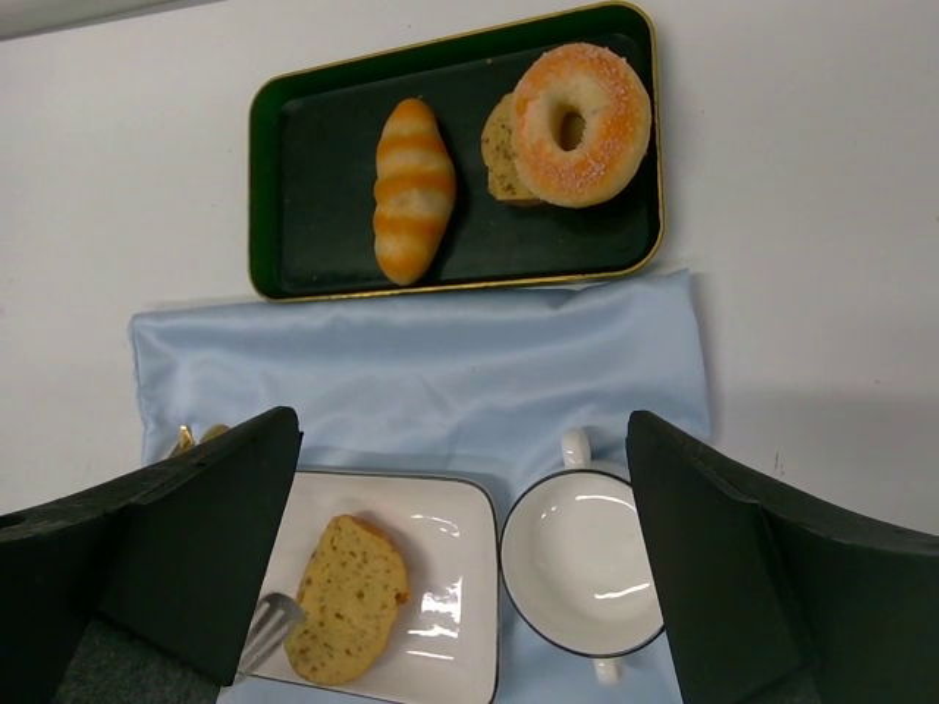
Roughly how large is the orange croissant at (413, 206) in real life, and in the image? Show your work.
Real size ≈ 13.3 cm
Edges: (410, 285), (418, 98)
Size in the image = √((418 − 410)² + (285 − 98)²) = 187 px
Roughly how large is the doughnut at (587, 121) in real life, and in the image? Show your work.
Real size ≈ 9.7 cm
Edges: (573, 43), (587, 205)
Size in the image = √((587 − 573)² + (205 − 43)²) = 163 px
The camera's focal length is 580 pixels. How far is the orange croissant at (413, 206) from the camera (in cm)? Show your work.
Distance = focal length × real size ÷ size in the image = 580 × 13.3 ÷ 187 = 41.3 cm
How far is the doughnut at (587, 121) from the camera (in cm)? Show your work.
Distance = focal length × real size ÷ size in the image = 580 × 9.7 ÷ 163 = 34.5 cm
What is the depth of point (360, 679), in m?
0.398
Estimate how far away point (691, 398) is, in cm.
34.8
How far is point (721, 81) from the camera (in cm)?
36.6
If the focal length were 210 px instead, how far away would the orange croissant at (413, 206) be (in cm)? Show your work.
Distance = focal length × real size ÷ size in the image = 210 × 13.3 ÷ 187 = 14.9 cm
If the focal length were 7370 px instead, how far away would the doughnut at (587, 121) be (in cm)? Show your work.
Distance = focal length × real size ÷ size in the image = 7370 × 9.7 ÷ 163 = 438.6 cm
